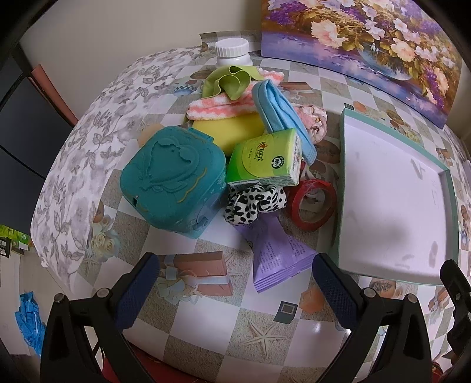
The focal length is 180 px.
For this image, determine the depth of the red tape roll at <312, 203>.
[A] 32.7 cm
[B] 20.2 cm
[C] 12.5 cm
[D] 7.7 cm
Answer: [B]
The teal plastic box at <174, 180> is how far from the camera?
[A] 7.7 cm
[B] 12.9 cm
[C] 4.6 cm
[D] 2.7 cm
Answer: [B]
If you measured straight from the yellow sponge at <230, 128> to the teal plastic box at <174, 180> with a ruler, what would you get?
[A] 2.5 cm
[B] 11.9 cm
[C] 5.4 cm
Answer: [B]
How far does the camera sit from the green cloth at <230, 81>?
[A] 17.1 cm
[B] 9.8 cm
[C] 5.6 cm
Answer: [A]
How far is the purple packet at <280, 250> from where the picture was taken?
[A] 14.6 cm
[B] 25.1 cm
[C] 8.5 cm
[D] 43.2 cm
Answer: [A]
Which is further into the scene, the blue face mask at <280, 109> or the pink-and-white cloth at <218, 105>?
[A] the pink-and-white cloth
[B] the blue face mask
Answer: [A]
